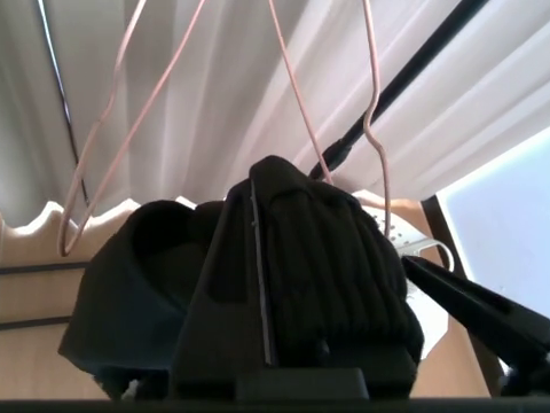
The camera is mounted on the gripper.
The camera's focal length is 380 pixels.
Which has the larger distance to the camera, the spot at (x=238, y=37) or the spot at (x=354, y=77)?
the spot at (x=354, y=77)
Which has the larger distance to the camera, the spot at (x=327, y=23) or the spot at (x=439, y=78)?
the spot at (x=439, y=78)
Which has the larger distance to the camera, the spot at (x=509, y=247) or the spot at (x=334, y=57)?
the spot at (x=509, y=247)
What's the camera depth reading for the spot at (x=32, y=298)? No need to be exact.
about 104 cm
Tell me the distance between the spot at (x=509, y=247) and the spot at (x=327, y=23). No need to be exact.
about 124 cm
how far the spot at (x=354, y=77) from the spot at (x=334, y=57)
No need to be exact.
about 7 cm
